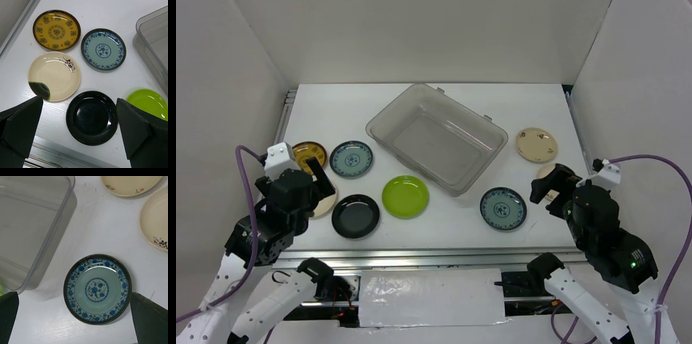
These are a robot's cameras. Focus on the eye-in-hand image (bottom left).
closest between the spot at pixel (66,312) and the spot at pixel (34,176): the spot at pixel (66,312)
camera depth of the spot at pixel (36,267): 0.42 metres
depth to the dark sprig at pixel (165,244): 0.41 metres
